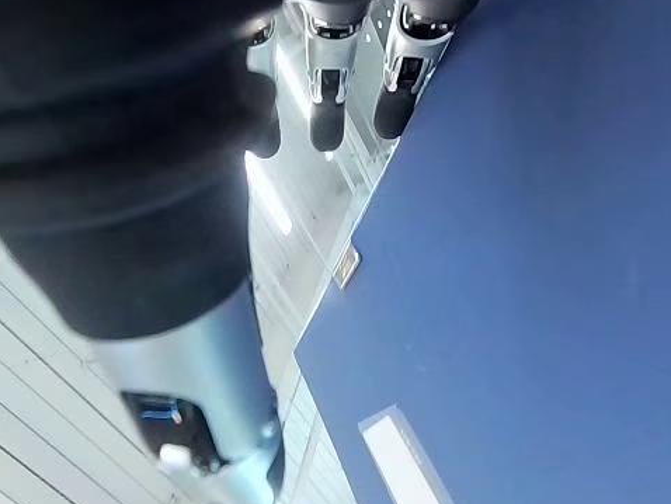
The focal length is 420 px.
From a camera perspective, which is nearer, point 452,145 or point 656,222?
point 656,222

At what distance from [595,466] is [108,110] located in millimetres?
91

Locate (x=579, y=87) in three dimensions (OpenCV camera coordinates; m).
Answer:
(0.043, -0.029, 0.082)

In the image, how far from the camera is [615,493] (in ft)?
0.244

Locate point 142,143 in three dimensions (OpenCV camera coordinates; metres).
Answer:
(-0.023, -0.013, 0.047)

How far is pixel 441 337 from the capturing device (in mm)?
116

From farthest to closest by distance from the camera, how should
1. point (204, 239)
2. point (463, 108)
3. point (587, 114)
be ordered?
1. point (463, 108)
2. point (587, 114)
3. point (204, 239)

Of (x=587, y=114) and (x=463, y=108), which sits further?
(x=463, y=108)

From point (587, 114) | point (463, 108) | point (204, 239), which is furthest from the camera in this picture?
point (463, 108)

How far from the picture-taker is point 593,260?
8.1 cm

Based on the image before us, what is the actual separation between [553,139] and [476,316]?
0.041 m

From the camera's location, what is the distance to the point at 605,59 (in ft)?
0.255

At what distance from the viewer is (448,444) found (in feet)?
0.364

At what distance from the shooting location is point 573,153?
83 millimetres

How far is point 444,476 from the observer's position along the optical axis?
0.114m

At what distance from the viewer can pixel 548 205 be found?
0.088 m

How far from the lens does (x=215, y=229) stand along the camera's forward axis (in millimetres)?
59

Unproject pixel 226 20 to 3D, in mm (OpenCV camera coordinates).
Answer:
(-13, -27, 49)

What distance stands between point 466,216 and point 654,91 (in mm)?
43

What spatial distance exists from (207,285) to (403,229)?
8.2 centimetres

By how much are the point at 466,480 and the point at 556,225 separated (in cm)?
6.4
